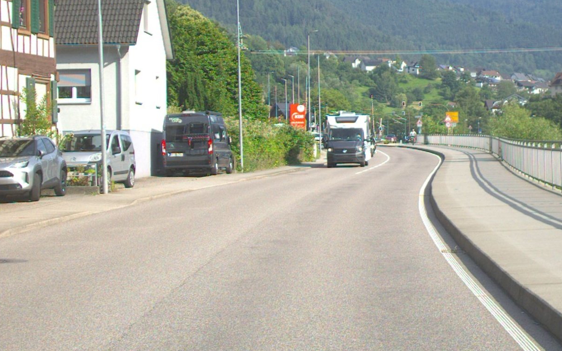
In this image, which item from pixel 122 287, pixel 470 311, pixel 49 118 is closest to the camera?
pixel 470 311

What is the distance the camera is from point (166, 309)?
14656mm

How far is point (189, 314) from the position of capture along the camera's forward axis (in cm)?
1424

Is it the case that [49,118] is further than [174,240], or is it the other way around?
[49,118]

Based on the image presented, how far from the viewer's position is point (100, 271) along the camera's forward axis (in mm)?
18671

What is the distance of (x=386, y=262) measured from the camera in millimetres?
20155

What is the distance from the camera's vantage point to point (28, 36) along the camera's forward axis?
144ft

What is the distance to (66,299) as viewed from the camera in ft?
51.0

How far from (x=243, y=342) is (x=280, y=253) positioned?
9345mm

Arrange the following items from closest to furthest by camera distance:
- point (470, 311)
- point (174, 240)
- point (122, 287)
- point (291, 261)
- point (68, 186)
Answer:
point (470, 311)
point (122, 287)
point (291, 261)
point (174, 240)
point (68, 186)

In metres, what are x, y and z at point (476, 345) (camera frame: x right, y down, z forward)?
(1.49, 1.29, 12.07)

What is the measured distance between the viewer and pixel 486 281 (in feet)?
57.3

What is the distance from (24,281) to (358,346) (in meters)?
6.30

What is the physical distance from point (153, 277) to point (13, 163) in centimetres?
1982

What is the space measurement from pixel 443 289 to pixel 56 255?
660cm

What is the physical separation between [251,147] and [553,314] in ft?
184

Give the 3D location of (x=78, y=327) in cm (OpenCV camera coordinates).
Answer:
(-168, 125, 1323)

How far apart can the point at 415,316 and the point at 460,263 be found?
6031mm

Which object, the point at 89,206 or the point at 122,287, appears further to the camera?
the point at 89,206

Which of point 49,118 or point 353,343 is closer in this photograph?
point 353,343

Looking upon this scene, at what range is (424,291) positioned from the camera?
53.7 ft

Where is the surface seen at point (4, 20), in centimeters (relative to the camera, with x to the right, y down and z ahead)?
(-720, -402, 4167)

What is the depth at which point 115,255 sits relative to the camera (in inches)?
836
